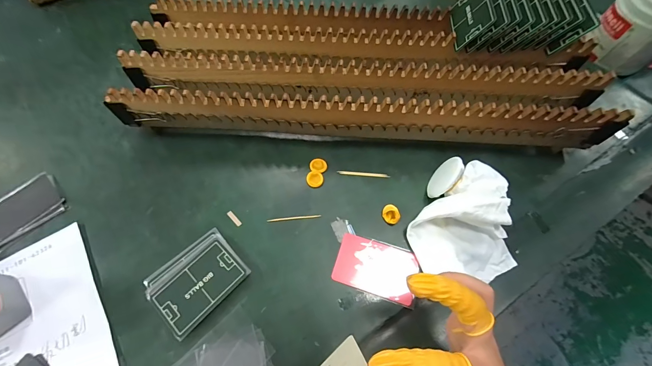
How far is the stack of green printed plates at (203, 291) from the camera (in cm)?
30.3
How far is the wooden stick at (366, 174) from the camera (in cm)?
36.2
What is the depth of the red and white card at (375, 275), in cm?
31.2
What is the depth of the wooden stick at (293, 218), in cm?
33.7
